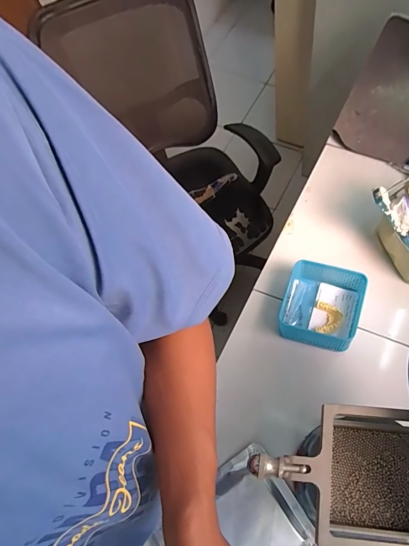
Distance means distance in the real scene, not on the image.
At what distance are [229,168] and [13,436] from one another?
1.383 meters

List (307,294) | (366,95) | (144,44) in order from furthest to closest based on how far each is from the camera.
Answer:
1. (144,44)
2. (366,95)
3. (307,294)

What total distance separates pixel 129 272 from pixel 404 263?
0.548m

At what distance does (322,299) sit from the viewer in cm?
60.5

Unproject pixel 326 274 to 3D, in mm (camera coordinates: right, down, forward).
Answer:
(223, 10, 597)

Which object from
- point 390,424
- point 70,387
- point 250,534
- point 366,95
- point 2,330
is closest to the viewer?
point 2,330

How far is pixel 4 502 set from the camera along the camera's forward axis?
6.35 inches

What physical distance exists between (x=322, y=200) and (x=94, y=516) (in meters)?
0.708

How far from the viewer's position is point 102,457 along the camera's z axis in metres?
0.213

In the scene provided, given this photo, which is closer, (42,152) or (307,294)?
(42,152)

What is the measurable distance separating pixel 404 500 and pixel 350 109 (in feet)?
2.727

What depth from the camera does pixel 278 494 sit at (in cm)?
44.1

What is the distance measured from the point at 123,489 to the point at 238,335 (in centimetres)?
40.8

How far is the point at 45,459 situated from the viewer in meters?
0.175

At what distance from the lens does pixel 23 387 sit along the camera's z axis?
166 mm

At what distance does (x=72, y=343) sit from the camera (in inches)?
7.41

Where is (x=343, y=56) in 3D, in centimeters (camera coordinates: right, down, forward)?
(51.1, -71.0, 135.0)

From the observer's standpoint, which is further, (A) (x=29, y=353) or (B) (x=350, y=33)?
(B) (x=350, y=33)

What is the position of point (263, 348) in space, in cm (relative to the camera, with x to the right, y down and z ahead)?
(11.2, 14.6, 60.3)

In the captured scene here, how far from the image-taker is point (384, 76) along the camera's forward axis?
2.859 ft

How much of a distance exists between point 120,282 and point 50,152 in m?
0.078

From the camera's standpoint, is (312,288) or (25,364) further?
(312,288)

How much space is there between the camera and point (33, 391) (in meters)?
0.170
